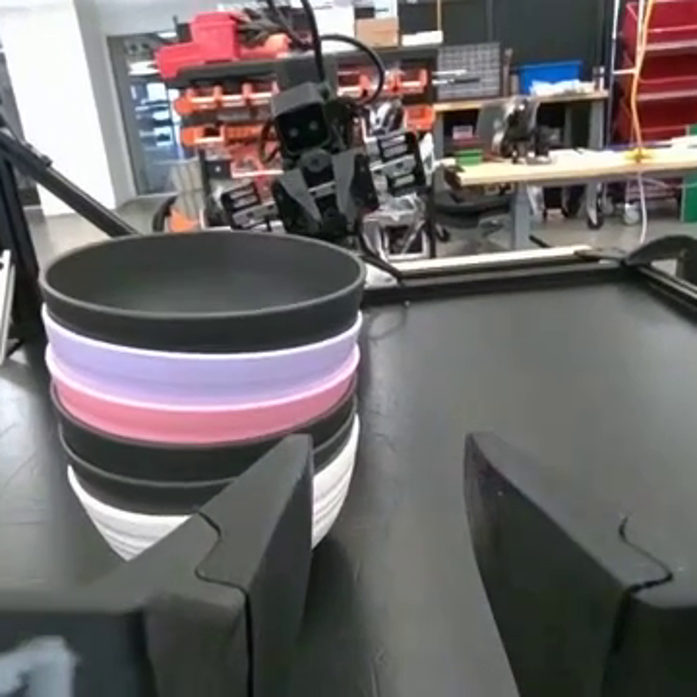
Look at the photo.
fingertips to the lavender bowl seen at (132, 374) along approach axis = 12.5 cm
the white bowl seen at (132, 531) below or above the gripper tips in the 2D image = below
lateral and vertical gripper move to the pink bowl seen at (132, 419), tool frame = 8.7 cm to the left, 5.5 cm down
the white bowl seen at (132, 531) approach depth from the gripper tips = 12.9 cm
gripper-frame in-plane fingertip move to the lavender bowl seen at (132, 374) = 8.4 cm to the left, 3.6 cm down
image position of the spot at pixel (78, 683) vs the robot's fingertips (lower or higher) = lower
